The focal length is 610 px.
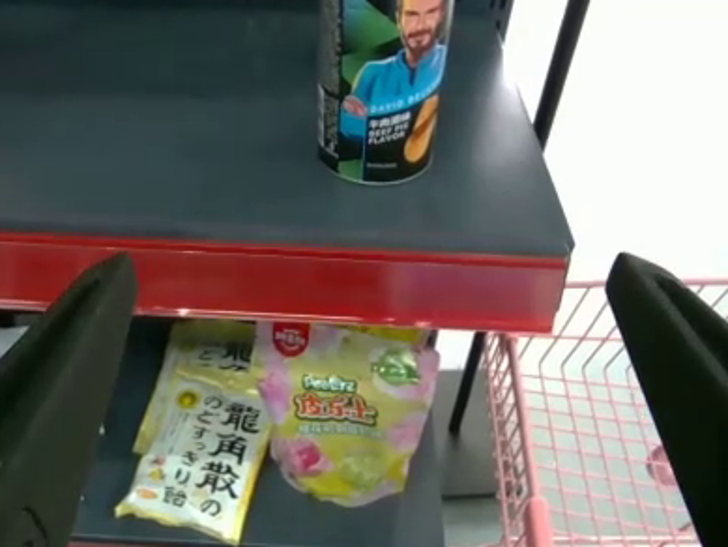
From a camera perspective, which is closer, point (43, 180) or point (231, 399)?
point (43, 180)

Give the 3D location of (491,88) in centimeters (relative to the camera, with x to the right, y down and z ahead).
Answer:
(8.3, -12.2, 41.8)

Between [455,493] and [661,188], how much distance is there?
146.1cm

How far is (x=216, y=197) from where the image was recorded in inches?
12.58

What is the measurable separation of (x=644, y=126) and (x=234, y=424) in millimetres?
2214

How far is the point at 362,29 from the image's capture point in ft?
0.901

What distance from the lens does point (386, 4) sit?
10.56 inches

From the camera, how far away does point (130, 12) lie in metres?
0.514

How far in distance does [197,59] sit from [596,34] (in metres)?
2.822

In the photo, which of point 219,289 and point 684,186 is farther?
point 684,186

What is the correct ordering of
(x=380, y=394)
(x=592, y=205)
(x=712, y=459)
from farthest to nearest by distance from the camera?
1. (x=592, y=205)
2. (x=380, y=394)
3. (x=712, y=459)

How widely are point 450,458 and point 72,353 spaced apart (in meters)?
1.168

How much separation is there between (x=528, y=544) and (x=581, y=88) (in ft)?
7.939

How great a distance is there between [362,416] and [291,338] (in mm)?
98

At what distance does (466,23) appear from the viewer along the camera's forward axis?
1.618ft

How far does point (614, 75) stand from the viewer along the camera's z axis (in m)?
2.634

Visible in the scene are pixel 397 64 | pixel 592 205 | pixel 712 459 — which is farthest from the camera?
pixel 592 205

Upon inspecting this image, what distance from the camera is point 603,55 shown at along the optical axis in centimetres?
274.8

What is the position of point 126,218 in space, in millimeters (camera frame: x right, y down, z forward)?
(-121, -28, 302)

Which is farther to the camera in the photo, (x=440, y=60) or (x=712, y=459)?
(x=440, y=60)

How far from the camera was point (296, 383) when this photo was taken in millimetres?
564

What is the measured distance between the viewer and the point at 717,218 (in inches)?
80.43

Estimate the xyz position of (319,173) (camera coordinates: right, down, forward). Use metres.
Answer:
(-0.026, -0.056, 0.344)
